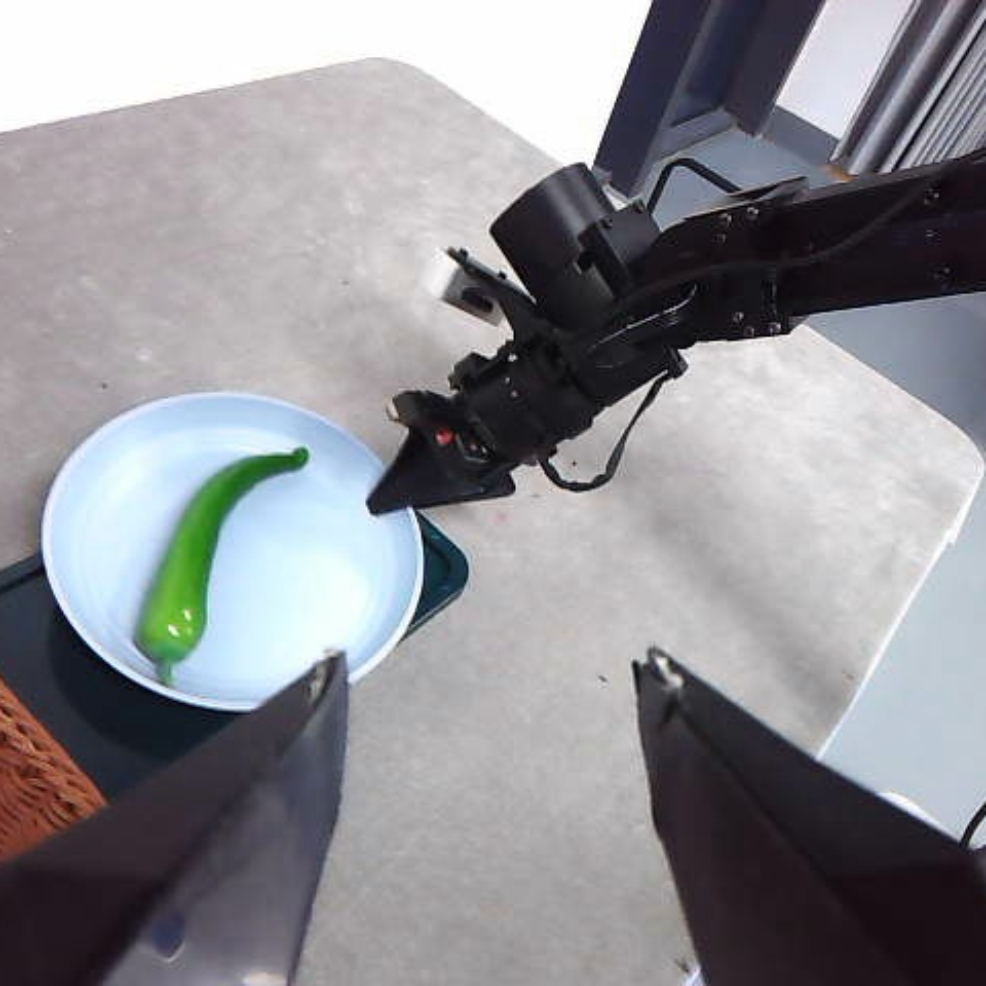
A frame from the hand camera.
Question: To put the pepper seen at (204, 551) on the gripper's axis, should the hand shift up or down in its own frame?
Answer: down

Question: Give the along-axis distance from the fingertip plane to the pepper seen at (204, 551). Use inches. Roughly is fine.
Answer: 14 inches

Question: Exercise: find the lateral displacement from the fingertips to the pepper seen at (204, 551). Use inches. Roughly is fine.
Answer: left by 6 inches

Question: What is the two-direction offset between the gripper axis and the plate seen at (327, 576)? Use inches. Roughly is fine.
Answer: left by 4 inches / down by 7 inches

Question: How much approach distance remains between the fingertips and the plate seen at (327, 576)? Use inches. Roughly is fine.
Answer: 15 inches

